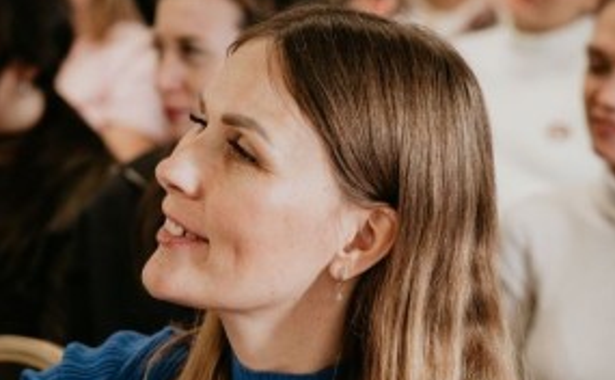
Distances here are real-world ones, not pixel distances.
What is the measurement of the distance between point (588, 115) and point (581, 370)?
1.21 feet

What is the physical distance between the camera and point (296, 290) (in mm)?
1371

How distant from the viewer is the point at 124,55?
412cm

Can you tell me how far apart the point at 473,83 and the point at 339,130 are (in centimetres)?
12

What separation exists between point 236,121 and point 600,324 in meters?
1.03

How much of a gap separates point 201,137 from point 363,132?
131 mm

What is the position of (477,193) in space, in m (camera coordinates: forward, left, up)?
(1.39, -0.13, 0.00)

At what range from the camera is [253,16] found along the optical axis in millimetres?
2724

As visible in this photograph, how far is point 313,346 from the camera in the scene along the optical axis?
141cm

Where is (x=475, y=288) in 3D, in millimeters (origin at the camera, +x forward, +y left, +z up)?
(1401, -133, -78)

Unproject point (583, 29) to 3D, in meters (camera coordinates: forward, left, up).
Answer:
(3.45, -0.53, 0.31)

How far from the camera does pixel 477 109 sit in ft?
4.54

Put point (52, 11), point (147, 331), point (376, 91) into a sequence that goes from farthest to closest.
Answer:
point (52, 11), point (147, 331), point (376, 91)

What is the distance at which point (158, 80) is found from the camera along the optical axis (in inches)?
110

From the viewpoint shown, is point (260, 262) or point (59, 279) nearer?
point (260, 262)

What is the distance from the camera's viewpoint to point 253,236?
1.35 meters

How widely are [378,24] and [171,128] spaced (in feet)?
4.84

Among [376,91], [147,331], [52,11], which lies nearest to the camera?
[376,91]

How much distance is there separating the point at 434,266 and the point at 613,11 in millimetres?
1154

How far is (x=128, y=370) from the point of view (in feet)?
4.99

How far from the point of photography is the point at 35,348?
1.96 metres

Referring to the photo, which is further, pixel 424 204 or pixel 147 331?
pixel 147 331

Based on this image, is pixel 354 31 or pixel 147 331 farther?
pixel 147 331
